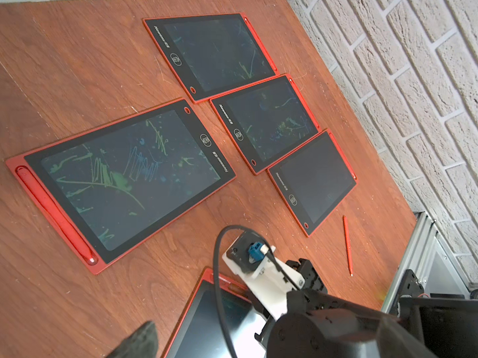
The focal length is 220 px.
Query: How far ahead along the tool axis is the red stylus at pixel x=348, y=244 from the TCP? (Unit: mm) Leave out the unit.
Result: 306
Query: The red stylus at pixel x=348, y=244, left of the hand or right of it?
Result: right
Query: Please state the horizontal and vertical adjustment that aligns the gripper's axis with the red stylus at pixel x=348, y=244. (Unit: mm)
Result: right 160, down 198
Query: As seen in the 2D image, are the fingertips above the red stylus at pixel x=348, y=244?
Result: no
